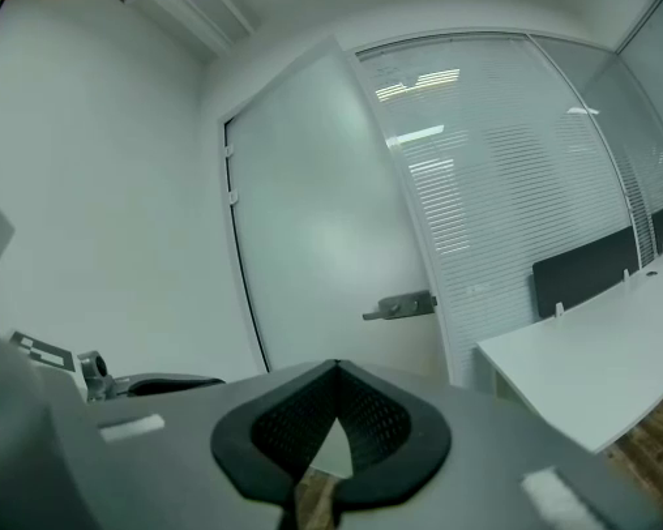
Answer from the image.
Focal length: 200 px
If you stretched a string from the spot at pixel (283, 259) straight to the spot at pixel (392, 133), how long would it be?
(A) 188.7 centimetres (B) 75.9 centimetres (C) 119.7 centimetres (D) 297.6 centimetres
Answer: (B) 75.9 centimetres
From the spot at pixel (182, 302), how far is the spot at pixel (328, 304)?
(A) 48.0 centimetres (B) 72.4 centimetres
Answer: (B) 72.4 centimetres
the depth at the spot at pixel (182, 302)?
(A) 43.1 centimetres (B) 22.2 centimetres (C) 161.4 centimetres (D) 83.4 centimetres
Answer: (D) 83.4 centimetres
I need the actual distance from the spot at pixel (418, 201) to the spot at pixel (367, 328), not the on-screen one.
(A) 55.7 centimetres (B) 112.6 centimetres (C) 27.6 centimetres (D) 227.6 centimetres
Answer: (A) 55.7 centimetres
